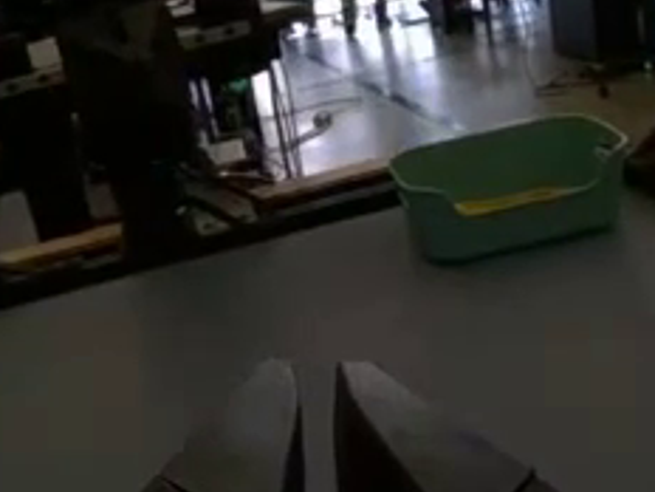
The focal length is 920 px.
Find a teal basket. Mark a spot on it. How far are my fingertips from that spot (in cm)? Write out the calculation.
Where the fingertips would meet: at (324, 402), depth ≈ 10.9 cm
Teal basket: at (520, 207), depth ≈ 62.2 cm
Forward = object depth − fingertip depth = 62.2 − 10.9 = 51.3 cm
Right of the fingertips ≈ 18.3 cm
Down from the fingertips ≈ -4.4 cm
Straight-line distance = √(forward² + right² + down²) = √(51.3² + 18.3² + (-4.4)²) = 54.6 cm
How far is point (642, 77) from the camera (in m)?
4.373
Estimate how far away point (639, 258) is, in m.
0.572
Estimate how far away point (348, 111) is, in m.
4.392
